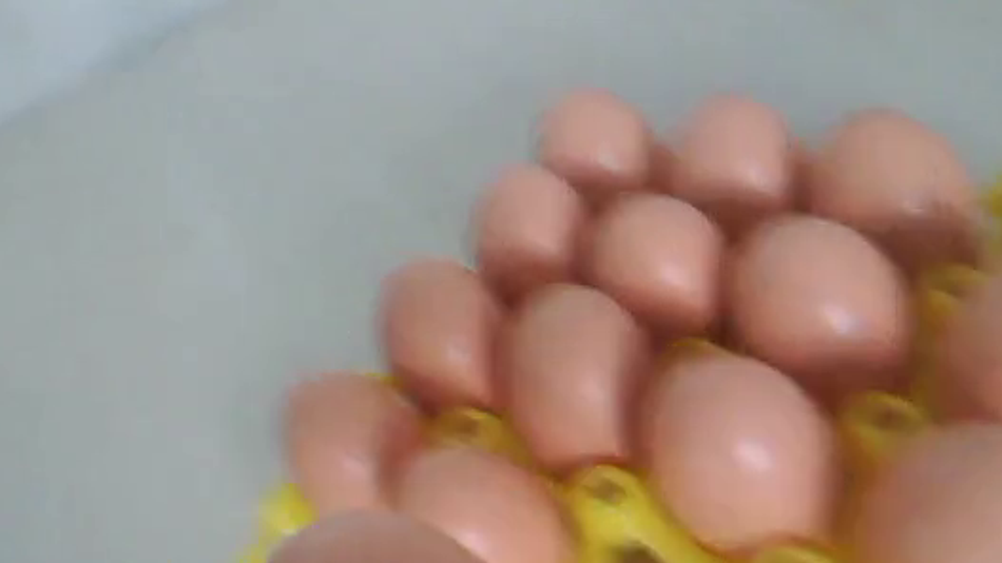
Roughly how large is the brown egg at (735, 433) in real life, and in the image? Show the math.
Actual span ≈ 4.9 cm
Edges: (720, 351), (758, 547)
Span in the image = √((758 − 720)² + (547 − 351)²) = 200 px
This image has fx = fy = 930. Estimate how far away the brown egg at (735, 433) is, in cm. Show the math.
Depth = focal length × actual span / span in the image = 930 × 4.9 / 200 = 22.8 cm
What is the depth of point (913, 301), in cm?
24.0
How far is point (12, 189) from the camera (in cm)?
66.1
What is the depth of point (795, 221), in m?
0.256
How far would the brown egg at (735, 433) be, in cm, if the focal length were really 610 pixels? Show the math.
Depth = focal length × actual span / span in the image = 610 × 4.9 / 200 = 14.9 cm
